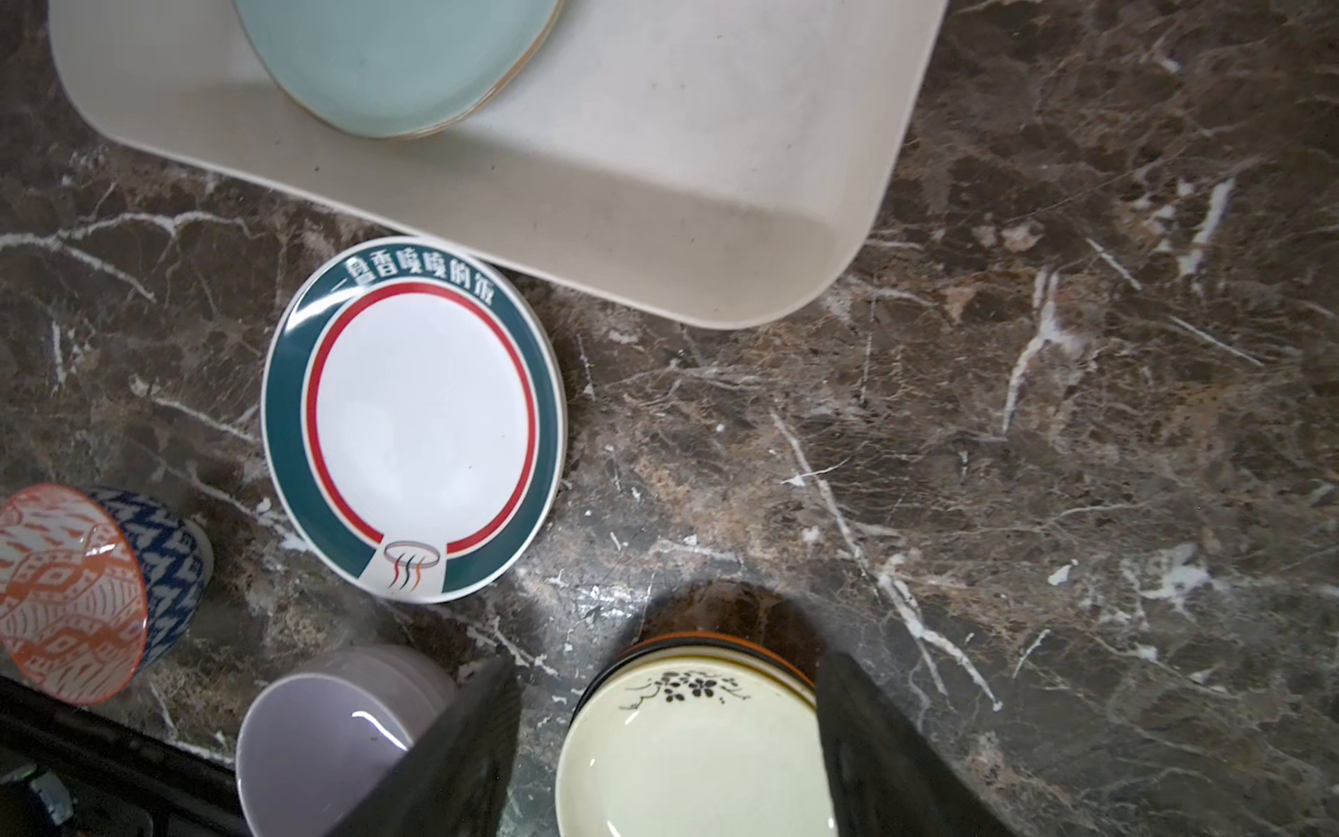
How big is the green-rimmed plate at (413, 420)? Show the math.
True size ≈ 18.0 cm
Edges: (359, 587), (464, 255)
Size in the image = √((464 - 359)² + (587 - 255)²) = 348 px
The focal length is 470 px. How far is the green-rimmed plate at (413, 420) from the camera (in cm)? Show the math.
Depth = focal length · true size / size in the image = 470 · 18.0 / 348 = 24.3 cm
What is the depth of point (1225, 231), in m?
0.20
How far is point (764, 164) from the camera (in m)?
0.23
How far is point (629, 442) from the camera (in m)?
0.25
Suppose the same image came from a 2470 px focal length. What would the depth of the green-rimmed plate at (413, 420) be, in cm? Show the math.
Depth = focal length · true size / size in the image = 2470 · 18.0 / 348 = 127.8 cm
